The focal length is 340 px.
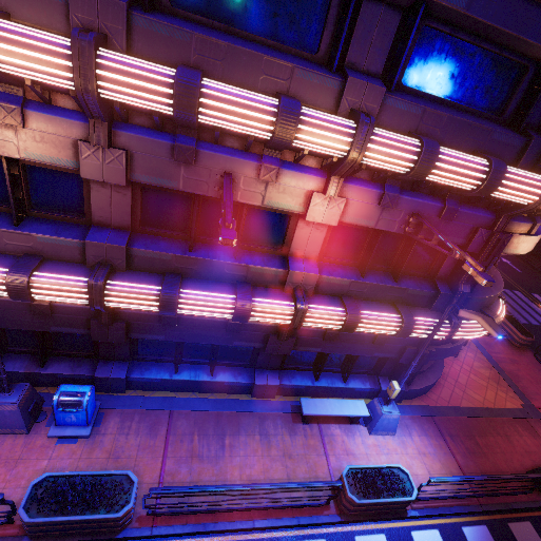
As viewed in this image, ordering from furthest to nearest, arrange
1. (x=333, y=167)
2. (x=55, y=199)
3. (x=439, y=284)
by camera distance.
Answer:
1. (x=439, y=284)
2. (x=55, y=199)
3. (x=333, y=167)

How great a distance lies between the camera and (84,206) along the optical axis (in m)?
8.49

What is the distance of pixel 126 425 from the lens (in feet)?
33.5

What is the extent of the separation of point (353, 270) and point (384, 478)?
6.22 metres

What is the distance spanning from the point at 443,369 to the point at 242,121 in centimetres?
1484

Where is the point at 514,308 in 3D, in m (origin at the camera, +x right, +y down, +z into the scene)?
(18.09, 2.84, 23.68)

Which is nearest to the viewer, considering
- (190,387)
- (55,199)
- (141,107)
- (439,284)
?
(141,107)

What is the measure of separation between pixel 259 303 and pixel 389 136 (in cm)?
500

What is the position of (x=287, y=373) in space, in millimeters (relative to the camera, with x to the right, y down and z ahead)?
(660, 3838, 12279)

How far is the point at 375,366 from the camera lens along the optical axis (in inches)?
511

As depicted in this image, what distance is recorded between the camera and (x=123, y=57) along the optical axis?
6.01 m

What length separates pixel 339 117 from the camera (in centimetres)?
682

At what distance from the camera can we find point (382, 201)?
846cm

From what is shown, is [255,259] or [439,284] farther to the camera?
[439,284]

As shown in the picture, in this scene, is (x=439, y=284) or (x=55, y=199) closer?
(x=55, y=199)

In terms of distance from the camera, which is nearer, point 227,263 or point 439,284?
point 227,263

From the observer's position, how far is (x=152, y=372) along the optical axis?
11182 millimetres

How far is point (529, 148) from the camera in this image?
805 centimetres

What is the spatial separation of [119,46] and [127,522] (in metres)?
10.1

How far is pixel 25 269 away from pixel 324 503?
9.72 metres

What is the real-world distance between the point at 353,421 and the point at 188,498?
5.96 m

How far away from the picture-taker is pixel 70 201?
28.2 ft

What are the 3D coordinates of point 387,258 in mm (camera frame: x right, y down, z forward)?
(3713, -346, 10407)
